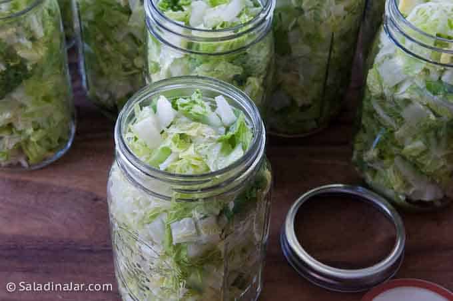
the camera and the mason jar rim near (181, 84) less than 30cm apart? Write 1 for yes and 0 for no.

0

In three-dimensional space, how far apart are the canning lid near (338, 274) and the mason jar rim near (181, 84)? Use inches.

Close to 6.7in.

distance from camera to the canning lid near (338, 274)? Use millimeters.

The camera is 690mm from the canning lid near (338, 274).

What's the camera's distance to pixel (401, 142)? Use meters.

It's 0.712m away.

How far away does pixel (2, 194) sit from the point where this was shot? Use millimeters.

740mm.

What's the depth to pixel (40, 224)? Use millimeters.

I'd say 721mm.

